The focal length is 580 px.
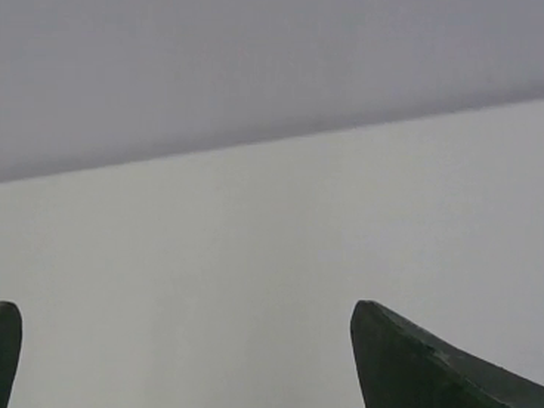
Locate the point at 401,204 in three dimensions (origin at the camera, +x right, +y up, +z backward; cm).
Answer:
(10.2, -0.1, -47.9)

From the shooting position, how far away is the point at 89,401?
44.7cm

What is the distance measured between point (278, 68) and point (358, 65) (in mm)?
67

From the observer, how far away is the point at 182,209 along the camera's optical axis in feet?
1.731

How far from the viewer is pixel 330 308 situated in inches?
17.53

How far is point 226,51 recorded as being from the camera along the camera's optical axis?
1.616 feet

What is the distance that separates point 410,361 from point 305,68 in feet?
1.383

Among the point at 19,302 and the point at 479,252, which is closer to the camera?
the point at 479,252

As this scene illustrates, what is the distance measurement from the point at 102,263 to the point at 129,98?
0.158 m

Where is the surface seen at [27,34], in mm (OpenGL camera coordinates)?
(-207, 144, -474)

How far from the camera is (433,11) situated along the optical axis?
46.0 cm

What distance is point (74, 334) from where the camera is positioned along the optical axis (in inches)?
19.02

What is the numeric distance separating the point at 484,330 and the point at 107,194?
0.354 metres

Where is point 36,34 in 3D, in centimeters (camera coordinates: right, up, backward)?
(-19.9, 14.3, -47.4)

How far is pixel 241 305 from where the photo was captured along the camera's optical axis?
46.3 cm

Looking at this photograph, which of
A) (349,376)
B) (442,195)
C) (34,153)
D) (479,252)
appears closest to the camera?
(349,376)

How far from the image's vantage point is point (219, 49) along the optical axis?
49.1 centimetres

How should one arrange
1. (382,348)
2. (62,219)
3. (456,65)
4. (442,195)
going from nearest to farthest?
(382,348) → (442,195) → (456,65) → (62,219)

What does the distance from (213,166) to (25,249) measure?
0.670 feet

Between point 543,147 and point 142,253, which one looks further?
point 142,253

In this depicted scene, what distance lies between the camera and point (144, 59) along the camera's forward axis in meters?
0.500

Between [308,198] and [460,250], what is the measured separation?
0.419 ft

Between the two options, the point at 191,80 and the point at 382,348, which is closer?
the point at 382,348
